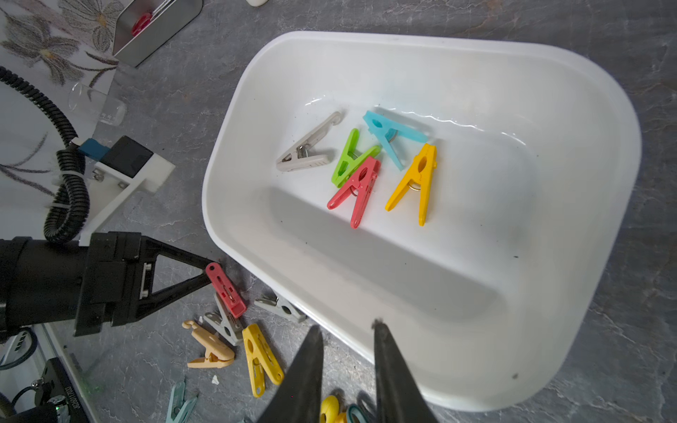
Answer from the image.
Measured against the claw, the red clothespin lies left.
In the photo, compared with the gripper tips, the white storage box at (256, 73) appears higher.
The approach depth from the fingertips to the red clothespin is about 4.6 inches.
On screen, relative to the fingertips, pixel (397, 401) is lower.
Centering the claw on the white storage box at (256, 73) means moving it 2.9 inches to the left and 3.6 inches up.
